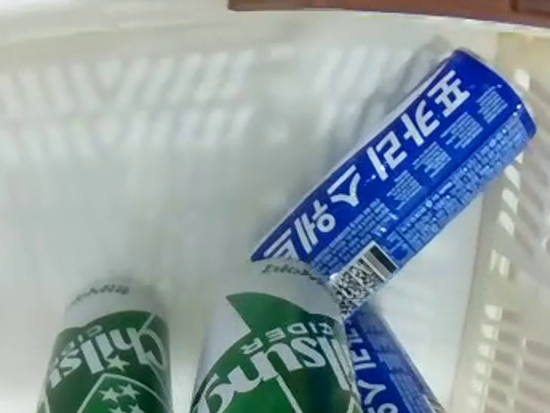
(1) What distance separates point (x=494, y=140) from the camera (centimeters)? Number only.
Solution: 23.5
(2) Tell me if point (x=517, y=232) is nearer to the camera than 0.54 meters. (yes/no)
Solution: yes
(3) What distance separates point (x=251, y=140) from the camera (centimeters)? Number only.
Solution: 25.8
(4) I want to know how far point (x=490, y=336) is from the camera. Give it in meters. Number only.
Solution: 0.293
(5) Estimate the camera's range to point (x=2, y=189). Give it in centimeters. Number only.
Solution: 23.8
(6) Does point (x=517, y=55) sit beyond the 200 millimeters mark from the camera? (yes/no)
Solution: yes
